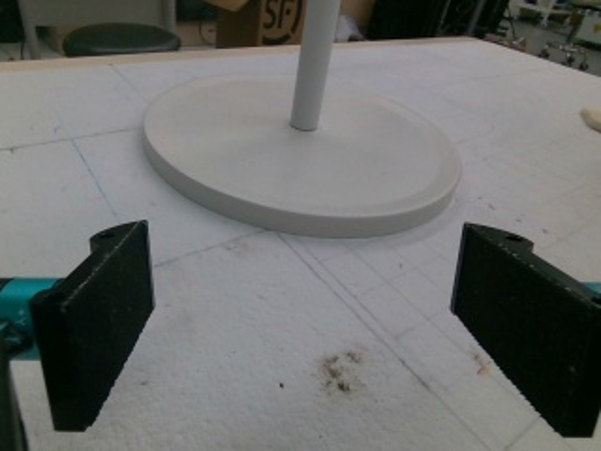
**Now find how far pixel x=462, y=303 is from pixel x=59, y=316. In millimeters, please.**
95

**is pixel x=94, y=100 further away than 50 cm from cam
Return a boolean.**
False

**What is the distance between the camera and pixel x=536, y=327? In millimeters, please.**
82

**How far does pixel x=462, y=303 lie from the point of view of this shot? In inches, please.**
4.4

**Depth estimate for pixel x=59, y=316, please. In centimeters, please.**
6.1

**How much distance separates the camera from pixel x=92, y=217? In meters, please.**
0.191

